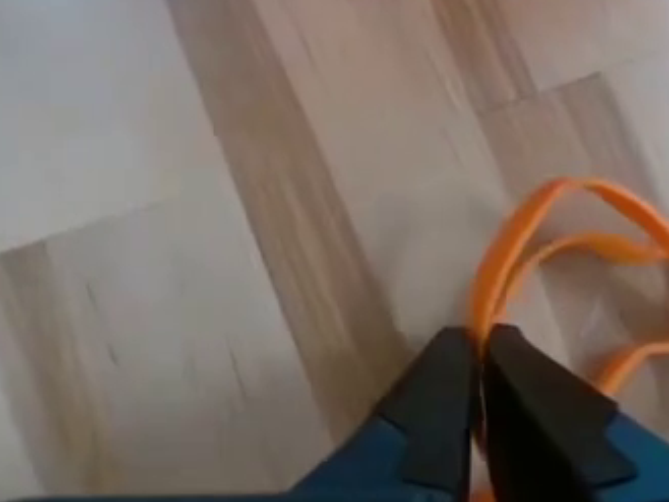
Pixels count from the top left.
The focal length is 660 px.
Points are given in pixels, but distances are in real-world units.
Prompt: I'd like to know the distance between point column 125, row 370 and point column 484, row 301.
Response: Estimated: 5.9 centimeters.

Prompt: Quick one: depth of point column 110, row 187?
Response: Estimated at 11.3 centimeters.

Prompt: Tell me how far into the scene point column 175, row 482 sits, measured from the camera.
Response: Maybe 11.0 centimeters.

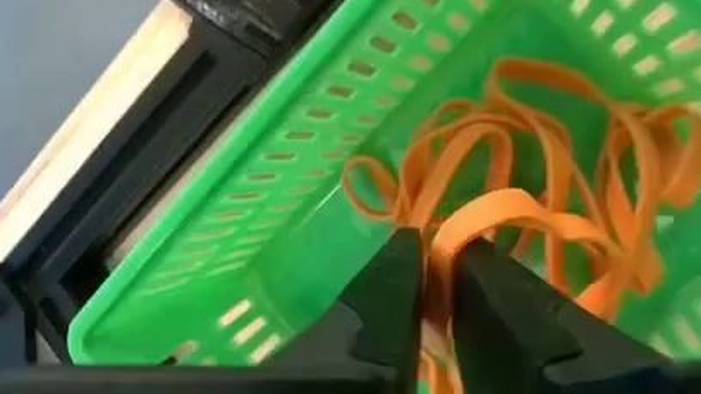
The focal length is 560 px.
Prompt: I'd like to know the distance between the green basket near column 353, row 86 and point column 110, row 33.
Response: Estimated: 116.6 centimeters.

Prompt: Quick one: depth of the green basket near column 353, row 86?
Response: Estimated at 12.4 centimeters.

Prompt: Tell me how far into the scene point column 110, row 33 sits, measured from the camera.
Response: Maybe 113.9 centimeters.

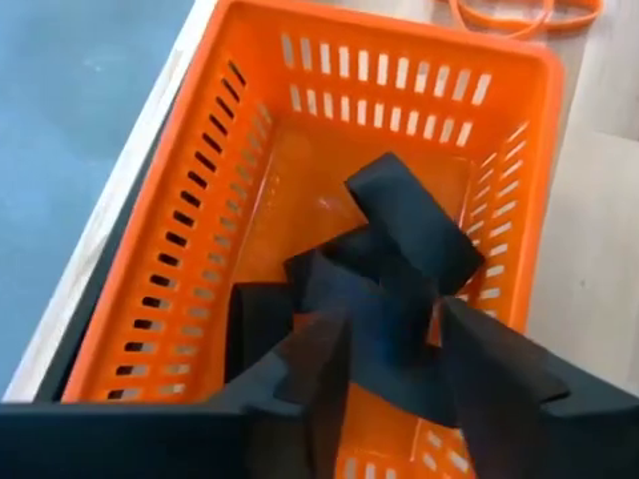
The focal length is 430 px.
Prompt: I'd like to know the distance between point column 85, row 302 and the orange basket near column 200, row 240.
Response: Estimated: 6.1 centimeters.

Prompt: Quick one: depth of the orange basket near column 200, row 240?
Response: Estimated at 15.1 centimeters.

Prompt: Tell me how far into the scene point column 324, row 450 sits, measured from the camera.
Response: Maybe 7.0 centimeters.

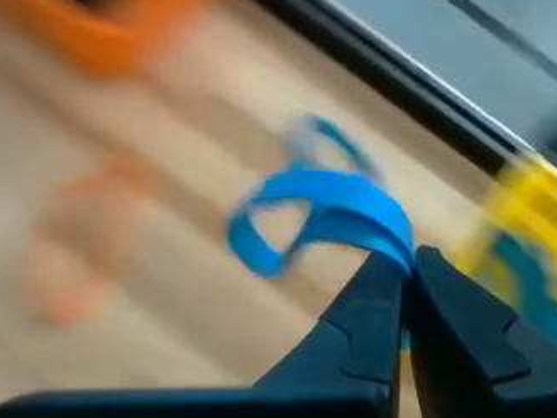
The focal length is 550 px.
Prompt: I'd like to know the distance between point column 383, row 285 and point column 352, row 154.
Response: Estimated: 23.4 centimeters.

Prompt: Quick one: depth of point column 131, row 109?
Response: Estimated at 29.5 centimeters.

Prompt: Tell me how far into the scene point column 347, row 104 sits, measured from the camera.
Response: Maybe 32.7 centimeters.

